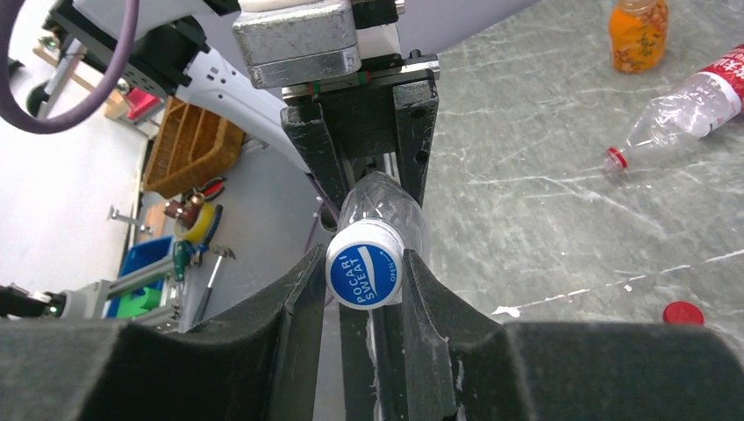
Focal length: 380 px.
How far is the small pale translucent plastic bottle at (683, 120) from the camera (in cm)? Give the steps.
Real span ≈ 6.4 cm
Edge pixels: (667, 94), (696, 141)
Apparent span = √((696 − 667)² + (141 − 94)²) = 55 px
Depth = focal length × real span / apparent span = 380 × 6.4 / 55 = 44.2 cm
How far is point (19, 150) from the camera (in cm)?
235.0
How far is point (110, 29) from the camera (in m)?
0.360
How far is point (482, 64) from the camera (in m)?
0.668
